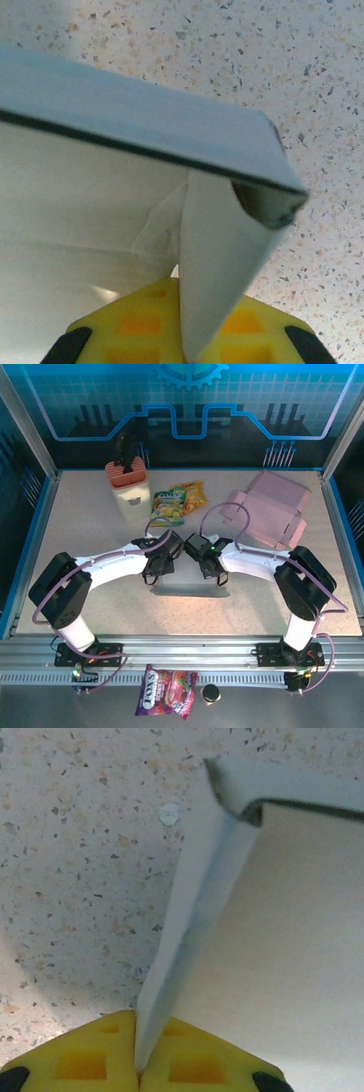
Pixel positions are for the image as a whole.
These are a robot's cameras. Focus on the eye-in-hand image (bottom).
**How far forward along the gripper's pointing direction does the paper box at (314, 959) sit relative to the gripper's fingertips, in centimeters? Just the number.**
2.7

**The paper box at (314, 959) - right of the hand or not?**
Yep.

